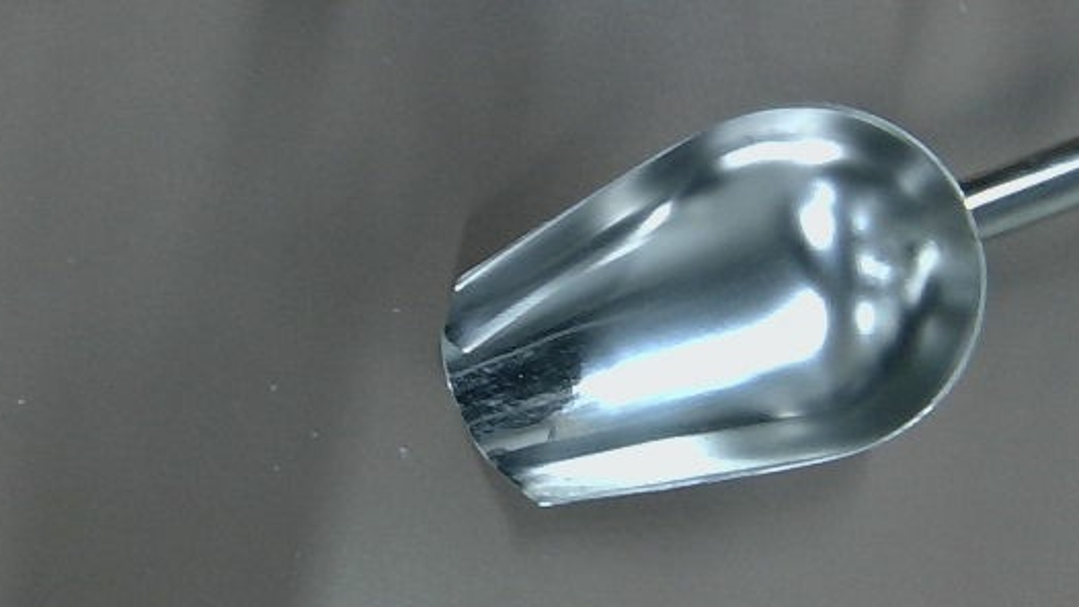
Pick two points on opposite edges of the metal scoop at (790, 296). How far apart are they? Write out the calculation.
Actual size ≈ 9.8 cm
Edge pixels: (754, 113), (823, 459)
Size in pixels = sqrt((823 - 754)^2 + (459 - 113)^2) = 353 px
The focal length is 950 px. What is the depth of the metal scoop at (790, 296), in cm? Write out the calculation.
Depth = focal length * actual size / size in pixels = 950 * 9.8 / 353 = 26.4 cm
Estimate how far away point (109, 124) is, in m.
0.287
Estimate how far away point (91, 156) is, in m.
0.286
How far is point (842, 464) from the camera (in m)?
0.294
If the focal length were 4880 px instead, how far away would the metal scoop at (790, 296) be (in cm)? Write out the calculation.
Depth = focal length * actual size / size in pixels = 4880 * 9.8 / 353 = 135.5 cm
